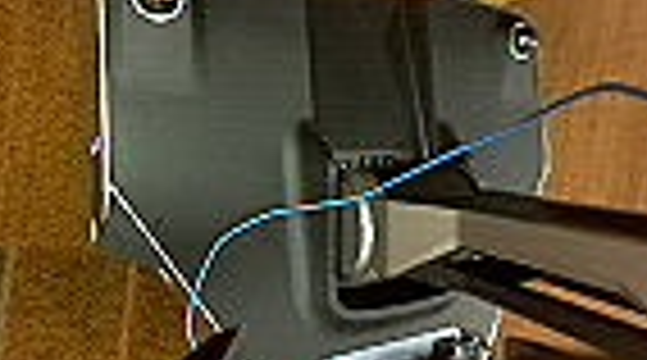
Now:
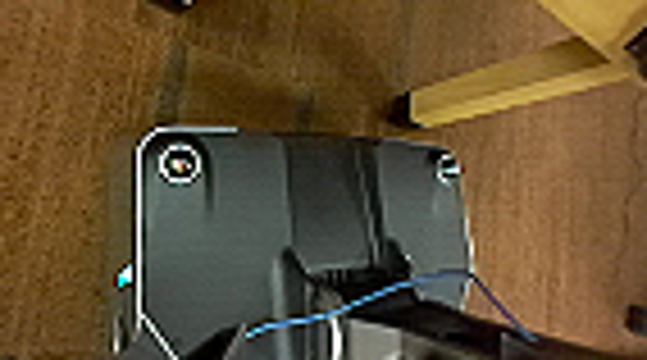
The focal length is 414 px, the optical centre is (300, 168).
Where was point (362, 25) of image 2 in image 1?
out of view
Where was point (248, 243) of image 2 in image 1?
[252, 109]
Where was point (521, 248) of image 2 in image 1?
[594, 168]
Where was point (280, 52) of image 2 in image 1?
out of view
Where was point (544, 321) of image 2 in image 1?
hidden
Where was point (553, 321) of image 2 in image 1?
hidden
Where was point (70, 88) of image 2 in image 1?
out of view
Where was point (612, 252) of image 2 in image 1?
out of view
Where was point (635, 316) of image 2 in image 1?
out of view
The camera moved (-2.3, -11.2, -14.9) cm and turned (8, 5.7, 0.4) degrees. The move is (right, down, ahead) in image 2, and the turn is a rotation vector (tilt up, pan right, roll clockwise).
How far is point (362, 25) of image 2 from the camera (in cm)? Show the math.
Same point in image 1: out of view, so can't triangulate
Depth ~ 114.1 cm
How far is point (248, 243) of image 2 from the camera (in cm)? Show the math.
Same point in image 1: (252, 109)
Lens distortion: small
With the camera's turn undone = (252, 109) rotated by (-8, -5.7, -0.4) degrees = (210, 167)
Parallax in y = 167 - 243 = -76 px
Pixels from centre = 167 - 168 = -1 px
Depth = (focal length * move down - pixels from centre * move ahead) / parallax = (414 * (-11.2) - (-1) * (-14.9)) / (-76) = (-4636.8 - 14.9) / (-76) = -4651.7 / (-76) = 61.2 cm
